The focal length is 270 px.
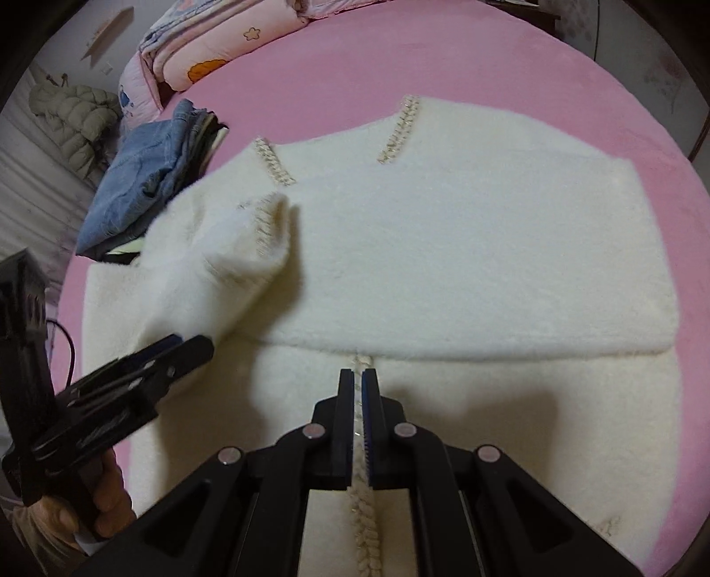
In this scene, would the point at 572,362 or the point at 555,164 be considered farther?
the point at 555,164

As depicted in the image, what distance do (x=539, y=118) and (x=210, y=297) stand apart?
14.47 inches

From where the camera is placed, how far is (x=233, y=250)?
178 mm

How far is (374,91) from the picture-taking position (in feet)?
0.93

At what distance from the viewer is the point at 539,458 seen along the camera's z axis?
0.12 metres

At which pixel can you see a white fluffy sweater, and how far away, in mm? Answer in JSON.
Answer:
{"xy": [466, 248], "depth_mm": 173}

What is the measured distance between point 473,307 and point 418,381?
58 mm

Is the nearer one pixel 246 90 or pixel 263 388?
pixel 263 388

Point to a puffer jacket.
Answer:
(75, 116)

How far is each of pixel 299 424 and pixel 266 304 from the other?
94 mm

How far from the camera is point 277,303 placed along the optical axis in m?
0.20

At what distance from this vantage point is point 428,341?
0.532 ft

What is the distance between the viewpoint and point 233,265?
172 millimetres

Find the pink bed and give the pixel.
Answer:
(399, 58)

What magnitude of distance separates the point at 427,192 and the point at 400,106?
0.517 ft

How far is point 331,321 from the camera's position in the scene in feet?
0.61

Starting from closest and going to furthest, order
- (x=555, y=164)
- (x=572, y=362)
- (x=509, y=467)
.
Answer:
1. (x=509, y=467)
2. (x=572, y=362)
3. (x=555, y=164)

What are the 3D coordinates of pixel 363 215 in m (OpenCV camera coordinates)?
(0.006, -0.071, 0.207)

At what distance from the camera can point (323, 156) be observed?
24.8 centimetres

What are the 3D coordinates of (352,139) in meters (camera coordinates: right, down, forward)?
(-0.005, -0.173, 0.245)
